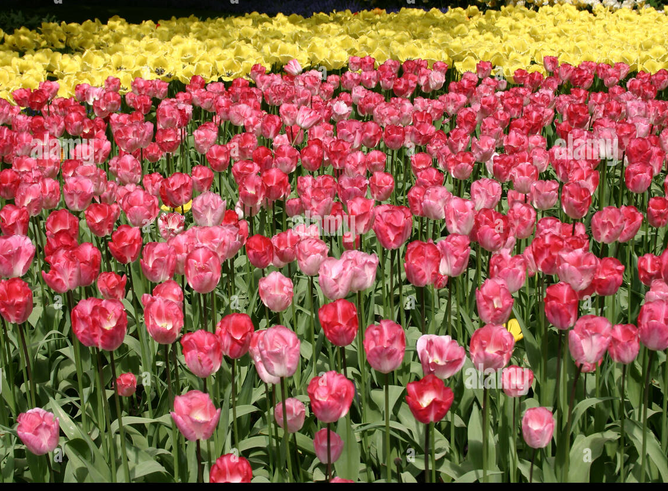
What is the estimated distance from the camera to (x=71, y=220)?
9.52ft

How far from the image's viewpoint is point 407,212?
2532 mm

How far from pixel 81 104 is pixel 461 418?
147 inches

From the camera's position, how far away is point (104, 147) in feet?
13.1

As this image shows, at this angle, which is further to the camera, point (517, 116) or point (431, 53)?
point (431, 53)

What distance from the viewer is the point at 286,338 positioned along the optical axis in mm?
1796

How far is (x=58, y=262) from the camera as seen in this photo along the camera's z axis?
2.27 meters

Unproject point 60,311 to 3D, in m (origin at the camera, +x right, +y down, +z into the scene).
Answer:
(-1.07, 0.26, 3.11)

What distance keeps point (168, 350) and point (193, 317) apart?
0.16m

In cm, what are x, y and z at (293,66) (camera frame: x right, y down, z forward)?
(-30, -135, 603)

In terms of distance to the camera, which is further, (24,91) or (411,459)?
(24,91)

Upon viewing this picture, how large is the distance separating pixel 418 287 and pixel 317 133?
139 centimetres

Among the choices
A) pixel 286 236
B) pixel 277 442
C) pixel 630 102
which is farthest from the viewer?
pixel 630 102

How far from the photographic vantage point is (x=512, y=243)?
107 inches

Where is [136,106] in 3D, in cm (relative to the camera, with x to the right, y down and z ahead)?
(-120, -85, 486)

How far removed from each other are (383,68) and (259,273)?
9.22ft

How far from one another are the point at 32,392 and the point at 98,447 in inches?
10.5

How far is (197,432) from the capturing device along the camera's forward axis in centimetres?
171

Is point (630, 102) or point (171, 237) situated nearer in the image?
point (171, 237)

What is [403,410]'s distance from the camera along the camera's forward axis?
2.45 m

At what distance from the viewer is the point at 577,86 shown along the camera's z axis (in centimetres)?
563

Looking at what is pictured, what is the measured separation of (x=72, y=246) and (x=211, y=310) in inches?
19.2

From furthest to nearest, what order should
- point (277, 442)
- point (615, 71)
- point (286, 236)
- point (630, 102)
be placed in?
point (615, 71) > point (630, 102) > point (286, 236) > point (277, 442)
